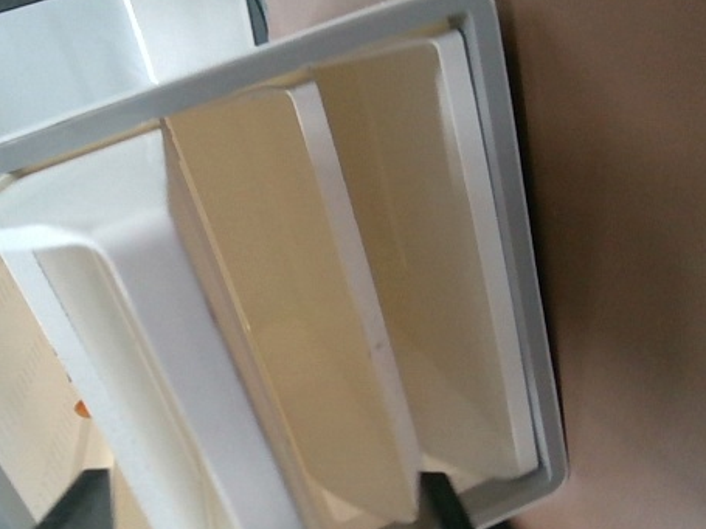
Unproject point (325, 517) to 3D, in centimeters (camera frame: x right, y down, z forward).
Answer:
(-1.7, 15.6, 36.5)

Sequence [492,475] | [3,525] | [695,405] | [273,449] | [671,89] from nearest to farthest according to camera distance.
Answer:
1. [273,449]
2. [671,89]
3. [695,405]
4. [3,525]
5. [492,475]

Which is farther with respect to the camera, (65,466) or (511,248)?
(65,466)

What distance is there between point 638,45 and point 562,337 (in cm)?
15.5

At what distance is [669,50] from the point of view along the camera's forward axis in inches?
7.70

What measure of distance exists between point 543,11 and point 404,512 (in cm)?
27.1

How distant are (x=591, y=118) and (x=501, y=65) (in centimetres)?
5.0

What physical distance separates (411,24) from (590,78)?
0.073 m

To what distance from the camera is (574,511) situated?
0.371m

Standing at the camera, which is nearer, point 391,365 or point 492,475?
point 391,365

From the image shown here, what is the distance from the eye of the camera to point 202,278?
10.2 centimetres

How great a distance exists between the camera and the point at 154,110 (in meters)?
0.227

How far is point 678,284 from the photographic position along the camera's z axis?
225 millimetres

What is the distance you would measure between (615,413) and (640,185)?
12.1cm

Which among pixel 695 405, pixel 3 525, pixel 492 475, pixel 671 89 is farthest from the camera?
pixel 492 475

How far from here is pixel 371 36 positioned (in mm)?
248

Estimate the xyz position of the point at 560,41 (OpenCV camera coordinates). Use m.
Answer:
(0.080, -0.086, 0.241)

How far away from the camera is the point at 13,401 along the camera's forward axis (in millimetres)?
307

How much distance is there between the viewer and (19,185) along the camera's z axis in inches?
8.17

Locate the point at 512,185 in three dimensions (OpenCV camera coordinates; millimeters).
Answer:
(74, -37, 290)

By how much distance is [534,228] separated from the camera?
0.307 metres

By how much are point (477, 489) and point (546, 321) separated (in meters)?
0.115
